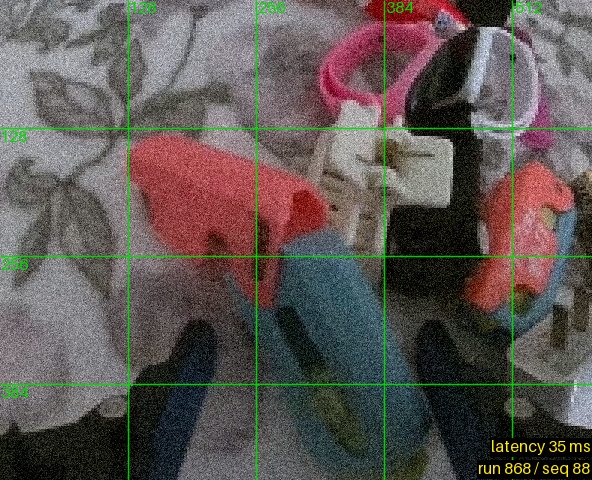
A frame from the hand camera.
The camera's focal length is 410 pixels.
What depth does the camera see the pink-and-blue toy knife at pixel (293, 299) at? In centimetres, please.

9.8 centimetres from the camera.

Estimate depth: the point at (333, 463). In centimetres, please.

10.5 centimetres from the camera.

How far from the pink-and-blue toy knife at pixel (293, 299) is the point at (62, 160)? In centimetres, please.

About 10.7 centimetres.

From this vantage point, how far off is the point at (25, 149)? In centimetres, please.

I'd say 13.7 centimetres.

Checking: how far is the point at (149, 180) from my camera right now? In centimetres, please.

That's 12.2 centimetres.

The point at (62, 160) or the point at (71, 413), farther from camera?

The point at (62, 160).

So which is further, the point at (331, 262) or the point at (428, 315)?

The point at (428, 315) is farther.

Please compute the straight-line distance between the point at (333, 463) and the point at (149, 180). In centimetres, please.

About 10.1 centimetres, straight-line.

